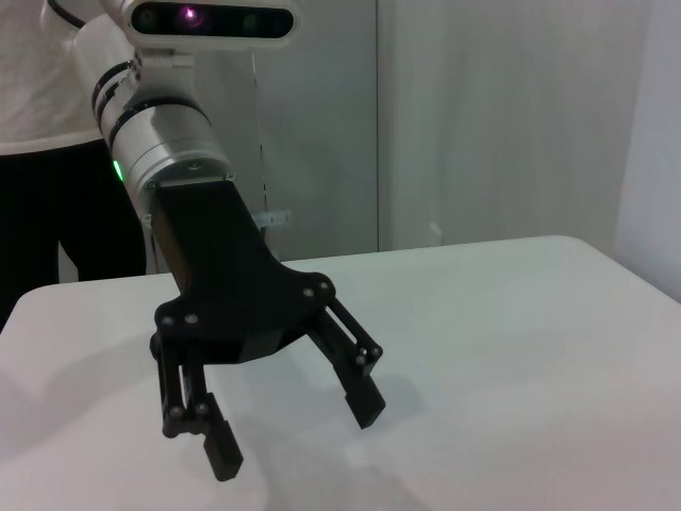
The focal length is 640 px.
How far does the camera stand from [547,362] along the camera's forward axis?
0.515 m

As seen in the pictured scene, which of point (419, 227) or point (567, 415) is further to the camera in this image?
point (419, 227)

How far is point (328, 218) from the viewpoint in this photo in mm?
2031

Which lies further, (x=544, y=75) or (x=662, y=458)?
(x=544, y=75)

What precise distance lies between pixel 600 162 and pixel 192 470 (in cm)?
76.4

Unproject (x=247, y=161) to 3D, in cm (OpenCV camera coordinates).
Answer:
(-30.1, -28.7, 193.3)

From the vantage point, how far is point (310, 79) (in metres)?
1.838

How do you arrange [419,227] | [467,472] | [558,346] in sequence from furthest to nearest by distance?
[419,227] > [558,346] > [467,472]

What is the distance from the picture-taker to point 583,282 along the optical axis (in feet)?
2.117

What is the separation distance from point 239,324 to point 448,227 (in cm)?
128.0

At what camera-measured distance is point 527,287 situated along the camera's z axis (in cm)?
63.2

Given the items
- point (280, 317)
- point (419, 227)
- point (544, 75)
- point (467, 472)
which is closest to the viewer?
point (280, 317)

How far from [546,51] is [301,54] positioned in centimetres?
91.9

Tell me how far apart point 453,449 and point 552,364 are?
13.6 cm

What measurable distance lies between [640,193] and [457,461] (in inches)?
16.35

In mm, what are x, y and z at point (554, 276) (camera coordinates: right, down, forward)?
(210, 19, 657)

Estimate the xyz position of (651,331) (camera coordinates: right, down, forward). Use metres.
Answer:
(0.262, 0.064, 0.560)

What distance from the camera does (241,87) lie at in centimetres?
184.0

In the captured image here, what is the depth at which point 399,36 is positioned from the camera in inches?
64.78

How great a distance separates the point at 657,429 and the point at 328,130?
1.566 m

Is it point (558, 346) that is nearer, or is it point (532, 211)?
point (558, 346)

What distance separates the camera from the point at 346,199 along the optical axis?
6.589 feet

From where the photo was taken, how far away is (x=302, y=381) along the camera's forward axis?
0.487m
